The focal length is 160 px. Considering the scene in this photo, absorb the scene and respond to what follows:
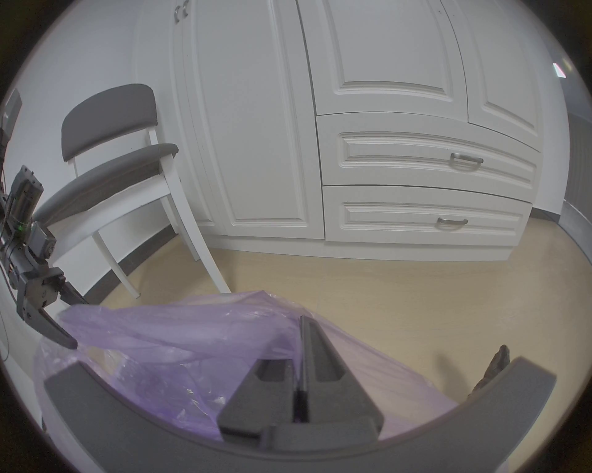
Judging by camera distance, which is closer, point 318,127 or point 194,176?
point 318,127

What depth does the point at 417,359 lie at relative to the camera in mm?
232

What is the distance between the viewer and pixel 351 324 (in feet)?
1.14

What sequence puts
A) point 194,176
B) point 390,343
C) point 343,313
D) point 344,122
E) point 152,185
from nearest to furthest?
point 152,185
point 390,343
point 344,122
point 343,313
point 194,176

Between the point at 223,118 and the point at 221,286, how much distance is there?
0.48m

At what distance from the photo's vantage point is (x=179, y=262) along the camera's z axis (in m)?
0.67

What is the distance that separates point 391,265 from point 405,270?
0.05 metres

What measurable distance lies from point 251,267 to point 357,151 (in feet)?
1.68

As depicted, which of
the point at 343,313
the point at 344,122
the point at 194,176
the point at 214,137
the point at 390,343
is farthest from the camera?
the point at 194,176

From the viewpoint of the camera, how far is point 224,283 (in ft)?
1.27

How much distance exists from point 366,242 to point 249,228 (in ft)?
1.37

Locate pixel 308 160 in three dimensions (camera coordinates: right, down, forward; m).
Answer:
(0.033, -0.202, 0.401)

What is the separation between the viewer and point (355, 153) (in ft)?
1.17

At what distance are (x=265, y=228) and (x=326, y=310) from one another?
1.118 ft

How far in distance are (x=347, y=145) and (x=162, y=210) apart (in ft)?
3.55

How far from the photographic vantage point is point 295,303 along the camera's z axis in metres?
0.42

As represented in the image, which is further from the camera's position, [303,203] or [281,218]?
[281,218]

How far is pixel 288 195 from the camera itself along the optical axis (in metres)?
0.47

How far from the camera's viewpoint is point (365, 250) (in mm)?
508

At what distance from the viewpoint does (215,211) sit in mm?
589

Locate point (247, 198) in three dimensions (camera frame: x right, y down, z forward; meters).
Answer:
(-0.163, -0.128, 0.518)

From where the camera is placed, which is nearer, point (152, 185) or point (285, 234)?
point (152, 185)

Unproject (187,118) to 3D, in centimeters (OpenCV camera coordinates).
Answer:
(-37.1, -40.4, 40.0)
